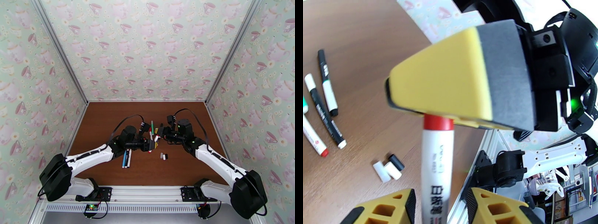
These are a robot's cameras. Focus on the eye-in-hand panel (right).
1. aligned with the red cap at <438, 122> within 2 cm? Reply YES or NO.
NO
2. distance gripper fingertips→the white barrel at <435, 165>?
Around 3.4 cm, I'd say.
